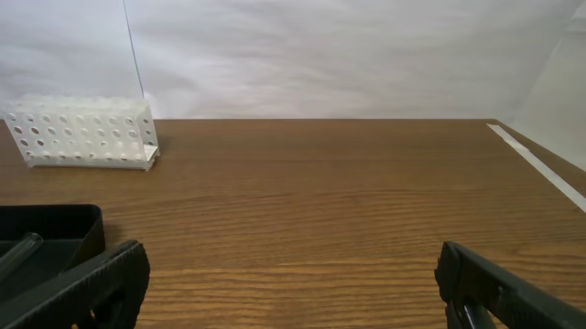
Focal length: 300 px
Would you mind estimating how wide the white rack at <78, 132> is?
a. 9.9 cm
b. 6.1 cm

a

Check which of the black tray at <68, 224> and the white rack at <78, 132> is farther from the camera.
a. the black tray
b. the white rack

b

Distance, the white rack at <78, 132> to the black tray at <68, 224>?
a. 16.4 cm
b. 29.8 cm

a

